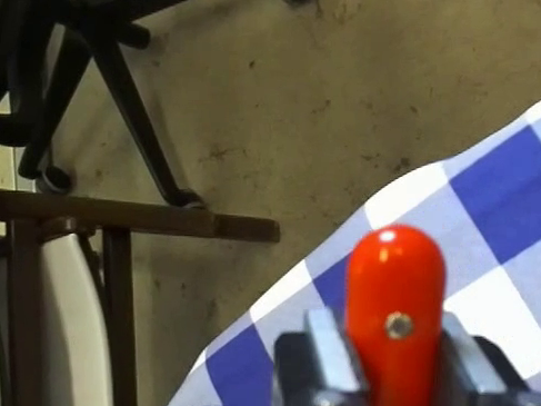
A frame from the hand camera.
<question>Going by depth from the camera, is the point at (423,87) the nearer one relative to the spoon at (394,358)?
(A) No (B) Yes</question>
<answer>A</answer>
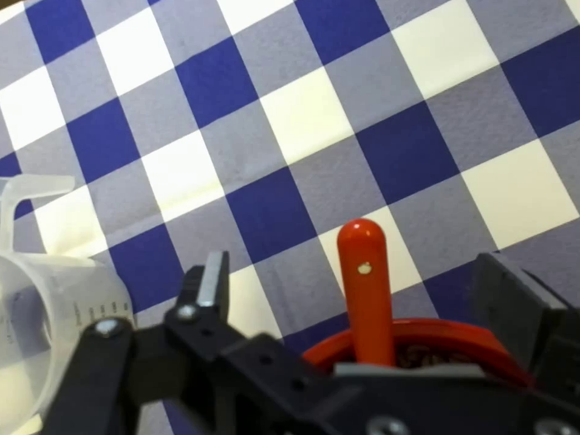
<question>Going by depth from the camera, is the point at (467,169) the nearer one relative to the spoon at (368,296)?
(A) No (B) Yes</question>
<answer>A</answer>
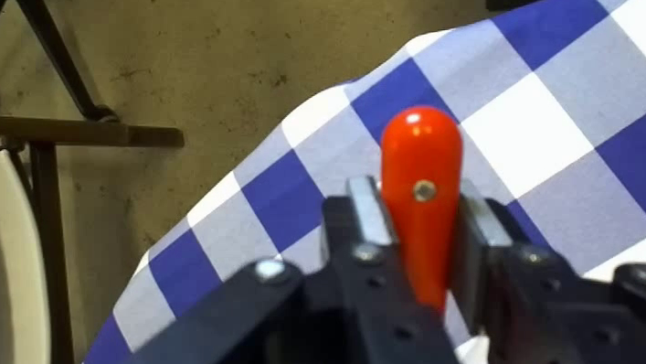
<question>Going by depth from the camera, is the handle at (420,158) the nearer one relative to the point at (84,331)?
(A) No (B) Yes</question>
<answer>B</answer>
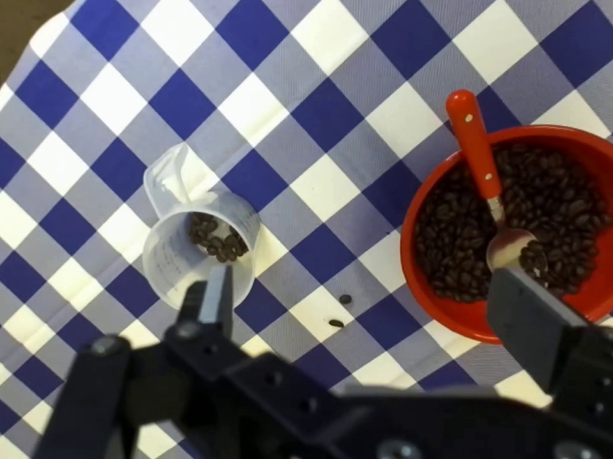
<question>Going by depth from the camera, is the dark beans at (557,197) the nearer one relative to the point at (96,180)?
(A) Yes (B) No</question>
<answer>A</answer>
